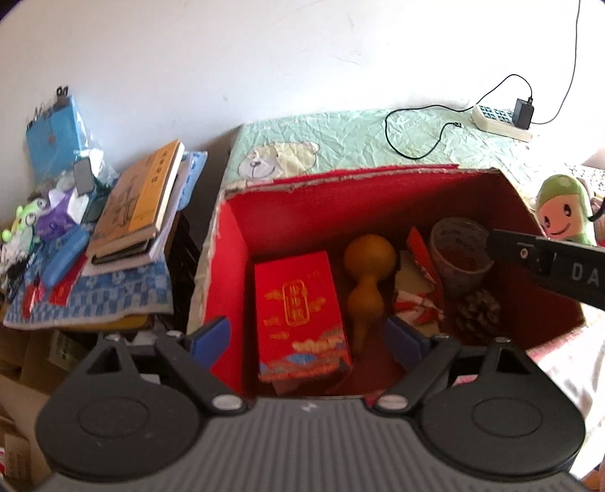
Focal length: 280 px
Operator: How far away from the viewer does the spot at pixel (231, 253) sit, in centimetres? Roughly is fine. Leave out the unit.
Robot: 26
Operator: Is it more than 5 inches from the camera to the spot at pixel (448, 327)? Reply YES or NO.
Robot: YES
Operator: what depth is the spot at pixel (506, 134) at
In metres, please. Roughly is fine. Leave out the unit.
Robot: 0.50
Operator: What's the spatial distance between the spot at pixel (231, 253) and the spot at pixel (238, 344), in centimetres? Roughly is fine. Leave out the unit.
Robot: 8
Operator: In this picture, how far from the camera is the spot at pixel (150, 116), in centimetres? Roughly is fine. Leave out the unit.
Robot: 55
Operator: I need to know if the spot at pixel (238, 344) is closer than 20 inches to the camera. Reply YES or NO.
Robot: YES
